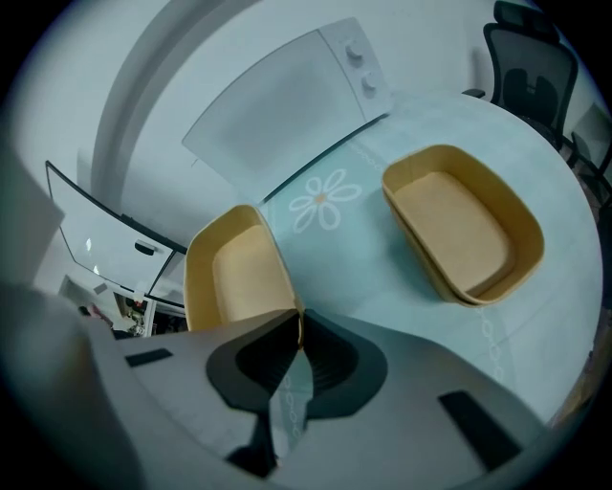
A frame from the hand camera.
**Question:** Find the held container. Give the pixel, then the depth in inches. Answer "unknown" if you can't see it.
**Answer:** [239, 277], 6 inches

